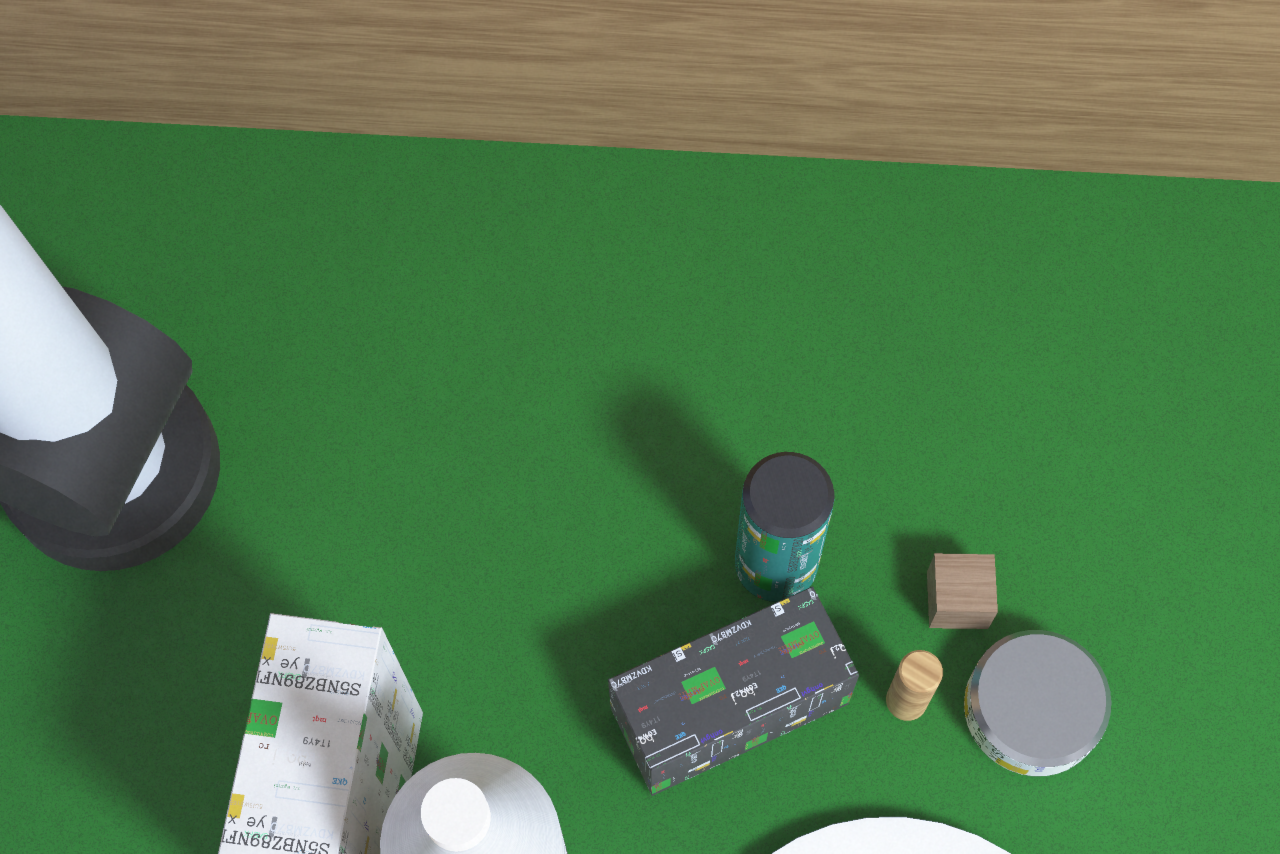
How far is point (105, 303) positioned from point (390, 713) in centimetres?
29.8

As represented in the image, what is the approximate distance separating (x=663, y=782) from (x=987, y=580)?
0.772ft

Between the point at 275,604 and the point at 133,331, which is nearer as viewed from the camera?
the point at 133,331

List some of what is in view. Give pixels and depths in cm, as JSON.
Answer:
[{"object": "can", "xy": [1037, 703], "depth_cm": 115.2}]

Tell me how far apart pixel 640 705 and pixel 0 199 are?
590 mm

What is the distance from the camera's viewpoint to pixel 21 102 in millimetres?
1339

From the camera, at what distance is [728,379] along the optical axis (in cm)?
127.3

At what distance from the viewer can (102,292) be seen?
130.2 centimetres

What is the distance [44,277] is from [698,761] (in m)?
0.465

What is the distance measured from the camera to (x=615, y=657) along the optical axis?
1202mm

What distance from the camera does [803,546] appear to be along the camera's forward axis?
3.653 feet

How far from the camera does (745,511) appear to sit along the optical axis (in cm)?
110.4

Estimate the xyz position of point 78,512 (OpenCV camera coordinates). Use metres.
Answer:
(-0.331, 0.050, 1.128)

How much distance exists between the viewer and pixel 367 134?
1.347 m

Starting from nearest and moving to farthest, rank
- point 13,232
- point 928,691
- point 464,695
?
point 13,232
point 928,691
point 464,695

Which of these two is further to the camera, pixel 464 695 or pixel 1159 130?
pixel 1159 130

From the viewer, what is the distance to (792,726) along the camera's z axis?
3.842 feet

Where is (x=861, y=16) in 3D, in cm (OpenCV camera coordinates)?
(13.6, -25.3, 117.6)
